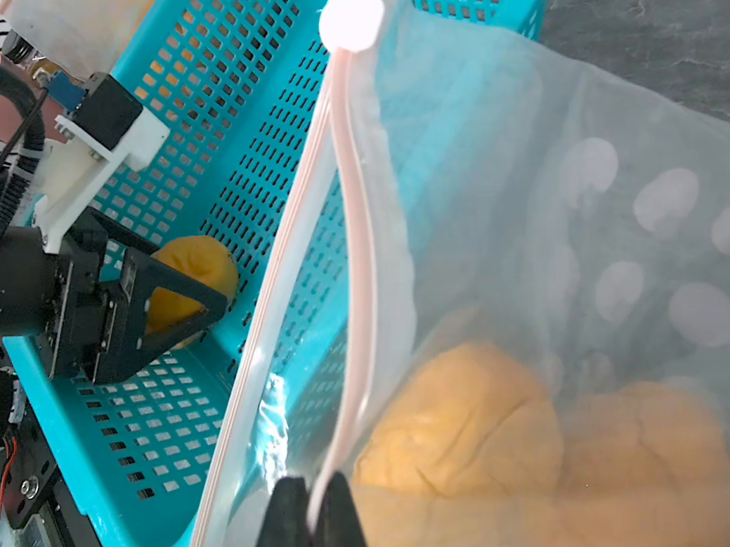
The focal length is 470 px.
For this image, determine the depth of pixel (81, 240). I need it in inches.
9.7

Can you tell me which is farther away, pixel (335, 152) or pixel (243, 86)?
pixel (243, 86)

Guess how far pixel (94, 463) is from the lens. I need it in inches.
8.6

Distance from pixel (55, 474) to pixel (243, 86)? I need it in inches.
12.9

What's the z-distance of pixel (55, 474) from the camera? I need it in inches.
14.2

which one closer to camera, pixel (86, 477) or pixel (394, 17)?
pixel (394, 17)

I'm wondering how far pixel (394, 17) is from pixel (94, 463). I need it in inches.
8.9

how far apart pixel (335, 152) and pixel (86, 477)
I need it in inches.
8.0

